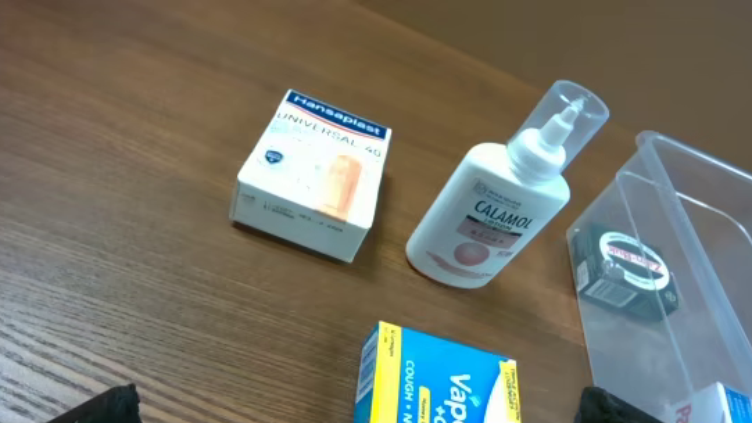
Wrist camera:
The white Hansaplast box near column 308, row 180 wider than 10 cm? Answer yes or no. No
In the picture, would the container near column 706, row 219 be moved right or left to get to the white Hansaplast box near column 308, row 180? Left
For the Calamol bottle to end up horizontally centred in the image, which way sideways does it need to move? Left
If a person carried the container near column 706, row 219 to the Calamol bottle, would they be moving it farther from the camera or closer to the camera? Closer
